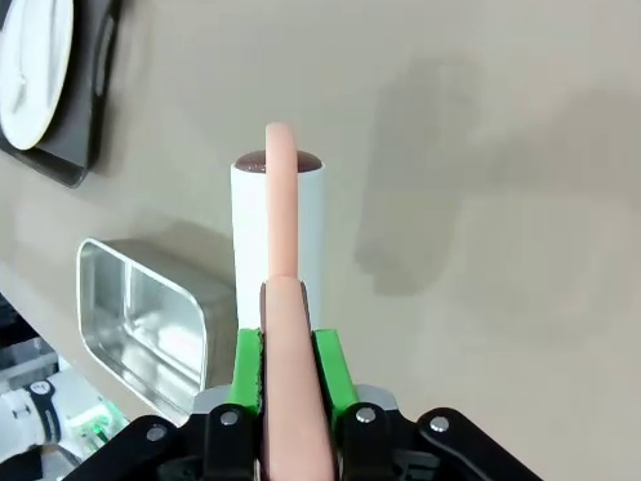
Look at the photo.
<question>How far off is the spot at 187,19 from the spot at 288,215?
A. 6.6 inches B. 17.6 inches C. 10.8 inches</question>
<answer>C</answer>
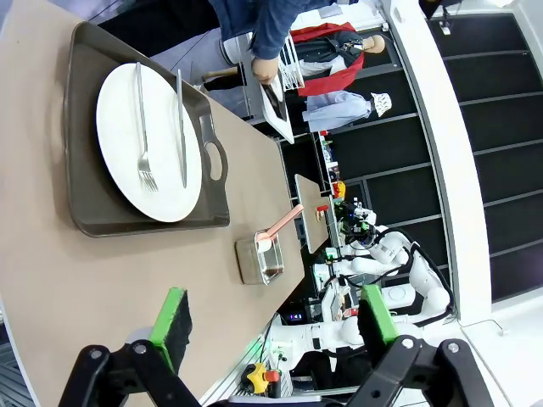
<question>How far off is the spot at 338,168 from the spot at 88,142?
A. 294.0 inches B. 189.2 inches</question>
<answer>B</answer>
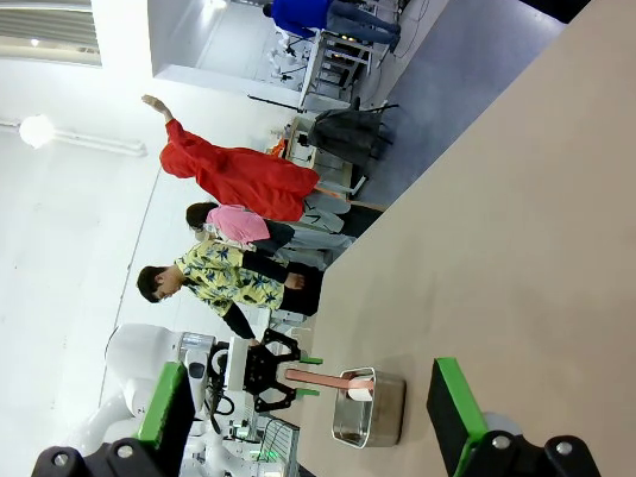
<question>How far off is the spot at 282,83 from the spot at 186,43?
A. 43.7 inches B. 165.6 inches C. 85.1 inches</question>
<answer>A</answer>
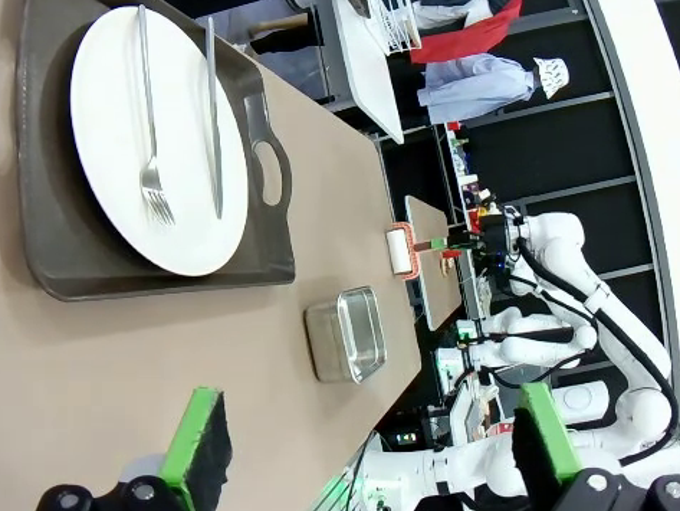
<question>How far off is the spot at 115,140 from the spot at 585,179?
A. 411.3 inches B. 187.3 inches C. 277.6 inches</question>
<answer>B</answer>
